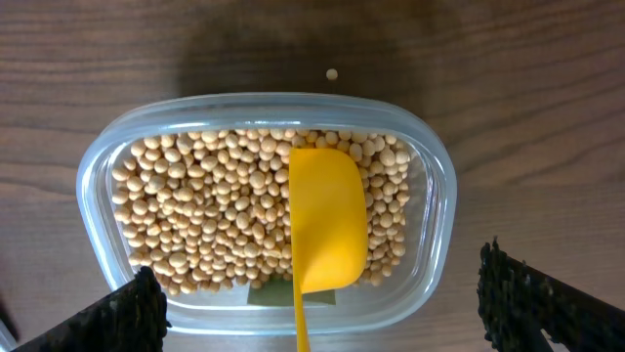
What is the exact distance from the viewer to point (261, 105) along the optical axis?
0.12 metres

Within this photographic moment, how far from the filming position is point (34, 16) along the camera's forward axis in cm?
16.7

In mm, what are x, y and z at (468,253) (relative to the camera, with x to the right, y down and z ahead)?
(119, 59, 236)

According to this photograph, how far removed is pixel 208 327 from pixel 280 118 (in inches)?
4.67

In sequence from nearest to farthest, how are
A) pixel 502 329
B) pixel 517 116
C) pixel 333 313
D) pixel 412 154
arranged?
pixel 502 329
pixel 412 154
pixel 333 313
pixel 517 116

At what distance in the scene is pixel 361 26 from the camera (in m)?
0.17

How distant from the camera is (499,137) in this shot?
19.7 centimetres

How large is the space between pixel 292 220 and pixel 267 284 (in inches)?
2.44

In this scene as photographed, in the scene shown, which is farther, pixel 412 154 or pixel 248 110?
pixel 412 154

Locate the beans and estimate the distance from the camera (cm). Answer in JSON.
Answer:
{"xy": [216, 215], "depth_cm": 15.6}

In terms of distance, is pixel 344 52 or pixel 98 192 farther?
pixel 344 52

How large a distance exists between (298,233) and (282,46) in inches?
4.11

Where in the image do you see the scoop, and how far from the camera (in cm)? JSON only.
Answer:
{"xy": [327, 211], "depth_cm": 13.3}

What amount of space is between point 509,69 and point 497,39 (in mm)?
19

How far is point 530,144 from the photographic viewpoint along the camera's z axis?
0.652ft

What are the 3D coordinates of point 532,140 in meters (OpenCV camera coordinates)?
(0.140, -0.021, 0.198)

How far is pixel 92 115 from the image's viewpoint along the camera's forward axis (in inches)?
7.48

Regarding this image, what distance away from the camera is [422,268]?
0.15 meters

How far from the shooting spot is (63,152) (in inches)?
7.87

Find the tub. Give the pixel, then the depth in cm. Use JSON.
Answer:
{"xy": [98, 167], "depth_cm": 12.9}
